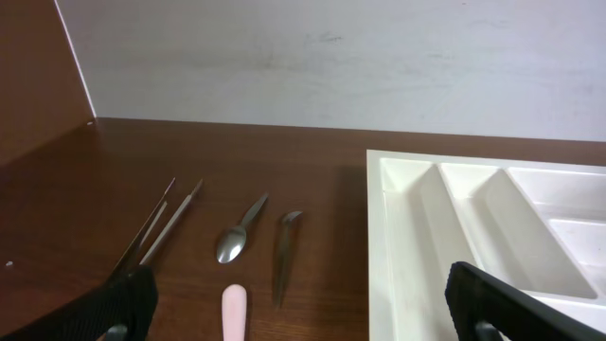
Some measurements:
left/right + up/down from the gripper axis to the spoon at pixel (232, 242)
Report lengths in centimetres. Left by 7.8 cm; down by 14.6 cm
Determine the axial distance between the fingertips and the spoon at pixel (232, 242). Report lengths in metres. 0.197 m
